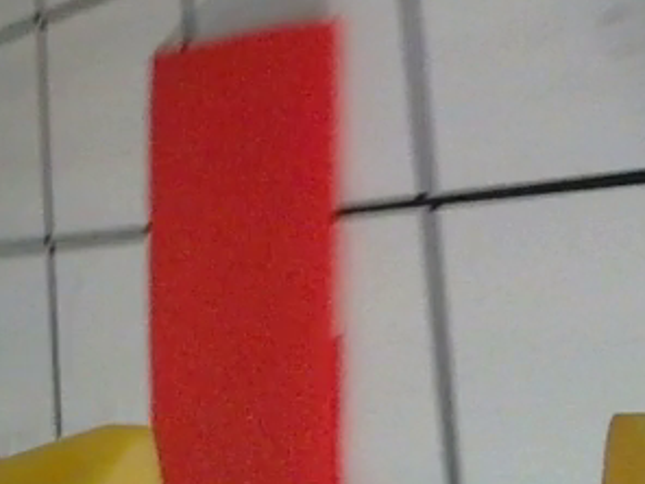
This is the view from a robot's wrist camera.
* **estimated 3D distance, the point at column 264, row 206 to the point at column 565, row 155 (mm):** 110
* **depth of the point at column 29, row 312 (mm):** 395
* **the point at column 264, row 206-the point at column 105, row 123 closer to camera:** point at column 264, row 206
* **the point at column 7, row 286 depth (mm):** 407
